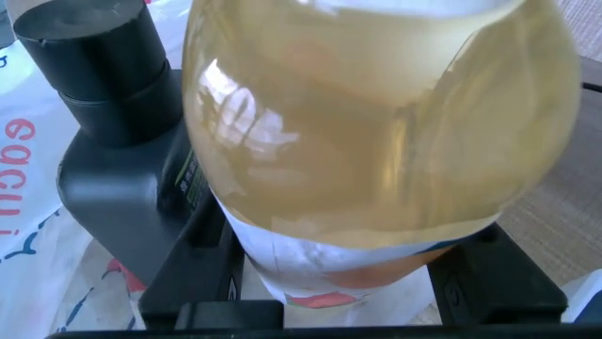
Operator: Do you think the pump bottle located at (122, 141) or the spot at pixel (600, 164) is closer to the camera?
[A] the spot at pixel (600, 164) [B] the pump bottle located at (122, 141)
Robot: [B] the pump bottle located at (122, 141)
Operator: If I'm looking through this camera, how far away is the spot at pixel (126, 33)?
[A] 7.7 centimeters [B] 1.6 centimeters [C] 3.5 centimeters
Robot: [A] 7.7 centimeters
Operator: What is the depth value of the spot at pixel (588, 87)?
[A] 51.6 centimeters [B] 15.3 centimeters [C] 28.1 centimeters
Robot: [C] 28.1 centimeters
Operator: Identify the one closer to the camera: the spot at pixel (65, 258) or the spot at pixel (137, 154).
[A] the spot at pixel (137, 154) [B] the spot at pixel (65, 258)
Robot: [A] the spot at pixel (137, 154)
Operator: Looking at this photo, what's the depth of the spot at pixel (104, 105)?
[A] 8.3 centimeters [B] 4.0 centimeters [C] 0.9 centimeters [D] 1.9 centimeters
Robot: [A] 8.3 centimeters
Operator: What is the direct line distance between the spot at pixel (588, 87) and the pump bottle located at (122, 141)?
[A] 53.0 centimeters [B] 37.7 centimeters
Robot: [B] 37.7 centimeters
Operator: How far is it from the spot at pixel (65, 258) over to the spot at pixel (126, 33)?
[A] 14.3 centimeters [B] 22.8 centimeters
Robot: [A] 14.3 centimeters
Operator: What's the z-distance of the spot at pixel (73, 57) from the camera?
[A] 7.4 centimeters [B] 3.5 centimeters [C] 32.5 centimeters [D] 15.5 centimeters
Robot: [A] 7.4 centimeters
